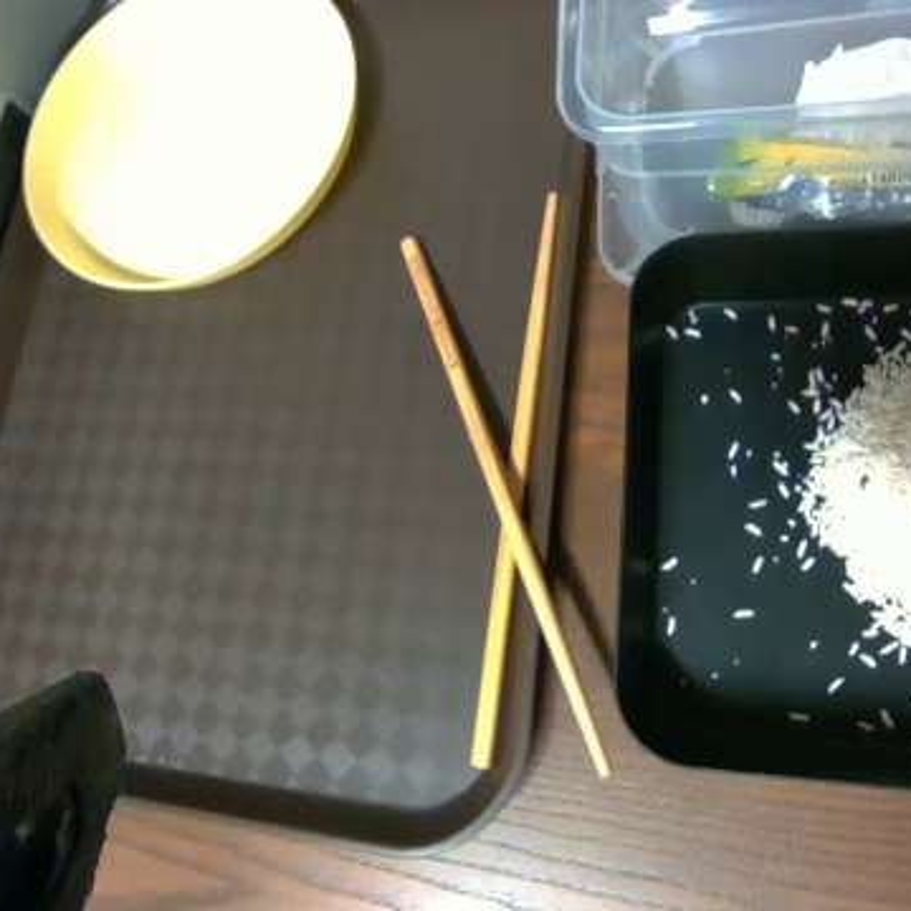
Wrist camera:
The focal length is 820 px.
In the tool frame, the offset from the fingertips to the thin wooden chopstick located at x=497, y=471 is 8 millimetres to the left, 73 millimetres down and 224 millimetres forward.
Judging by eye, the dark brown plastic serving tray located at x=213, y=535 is 362 millimetres from the camera.
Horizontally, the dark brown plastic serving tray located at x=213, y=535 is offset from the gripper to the left.
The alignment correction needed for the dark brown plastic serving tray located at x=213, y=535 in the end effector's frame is 134 millimetres to the left and 113 millimetres down.
